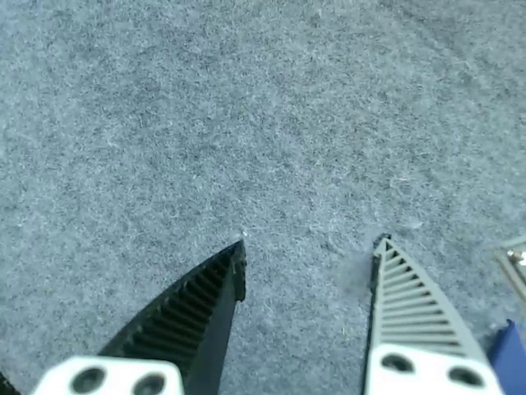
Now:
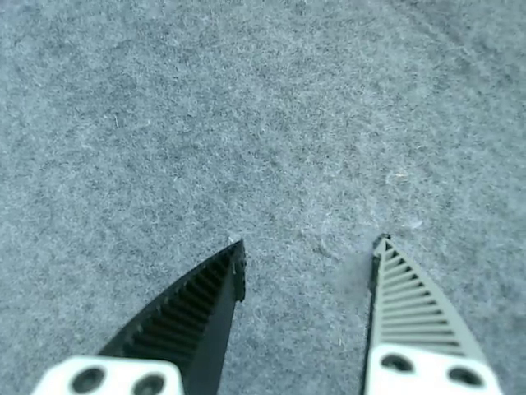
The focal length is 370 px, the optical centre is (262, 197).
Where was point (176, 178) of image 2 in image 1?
[195, 176]
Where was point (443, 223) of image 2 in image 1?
[441, 225]
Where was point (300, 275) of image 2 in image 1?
[308, 268]
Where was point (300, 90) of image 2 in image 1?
[312, 97]
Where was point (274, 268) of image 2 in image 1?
[284, 262]
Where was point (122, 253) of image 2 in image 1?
[143, 243]
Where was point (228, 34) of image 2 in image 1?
[246, 43]
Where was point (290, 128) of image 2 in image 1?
[302, 133]
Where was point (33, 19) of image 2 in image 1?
[65, 23]
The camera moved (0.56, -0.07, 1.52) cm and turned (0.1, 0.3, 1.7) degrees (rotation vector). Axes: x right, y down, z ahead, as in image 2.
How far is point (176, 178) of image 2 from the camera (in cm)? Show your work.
Same point in image 1: (195, 176)
Lens distortion: small
Corrected for the turn = (195, 176) rotated by (-0.1, -0.3, -1.7) degrees = (192, 179)
Disparity in x = 192 - 176 = 16 px
Pixels from centre = 192 - 262 = -70 px
Depth = (focal length · move right - pixels from centre · move ahead) / disparity = (370 · 0.56 - (-70) · 1.52) / 16 = (207.2 - (-106.4)) / 16 = 313.6 / 16 = 19.6 cm
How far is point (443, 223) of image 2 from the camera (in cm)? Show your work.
Same point in image 1: (441, 225)
Lens distortion: small
Corrected for the turn = (441, 225) rotated by (-0.1, -0.3, -1.7) degrees = (439, 220)
Disparity in x = 439 - 443 = -4 px, too small to triangulate
Depth ≈ 18.2 cm
